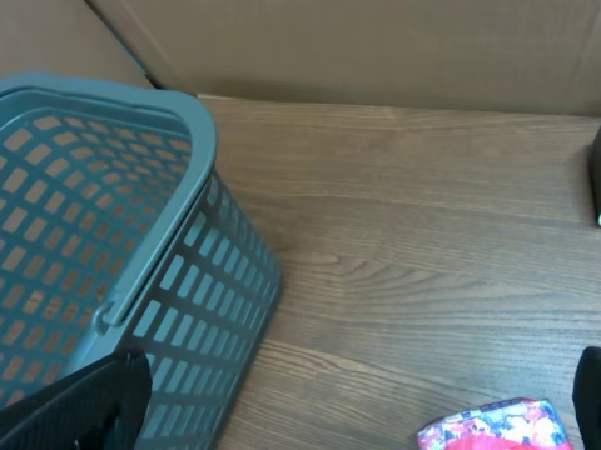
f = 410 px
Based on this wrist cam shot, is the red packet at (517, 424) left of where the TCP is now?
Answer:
no
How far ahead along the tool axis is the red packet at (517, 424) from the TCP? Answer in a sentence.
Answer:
To be level with the red packet at (517, 424), the gripper must still advance 0.177 metres.
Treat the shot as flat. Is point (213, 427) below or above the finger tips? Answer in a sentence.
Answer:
In the shot, point (213, 427) is below the finger tips.
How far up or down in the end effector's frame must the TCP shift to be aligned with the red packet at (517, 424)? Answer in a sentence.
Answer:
For the arm to point straight at the red packet at (517, 424), its up/down shift in the end effector's frame is 0.249 metres down.
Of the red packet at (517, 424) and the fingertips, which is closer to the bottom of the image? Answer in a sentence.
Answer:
The red packet at (517, 424) is nearer the bottom of the image than the fingertips.
